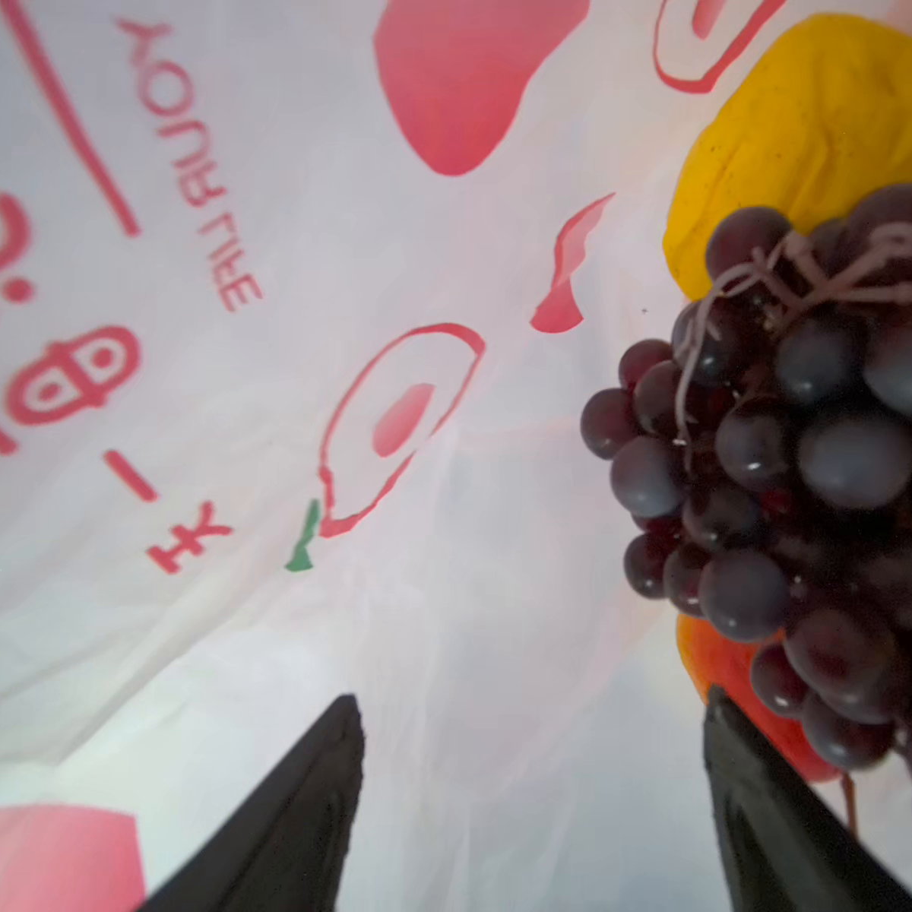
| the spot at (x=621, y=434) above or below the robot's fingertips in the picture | above |
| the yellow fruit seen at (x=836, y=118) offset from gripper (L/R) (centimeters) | 7.3 right |
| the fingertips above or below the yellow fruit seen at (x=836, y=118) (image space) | below |
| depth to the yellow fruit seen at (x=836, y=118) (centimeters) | 11.6 |
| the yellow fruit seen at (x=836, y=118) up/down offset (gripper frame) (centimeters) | 9.5 up |
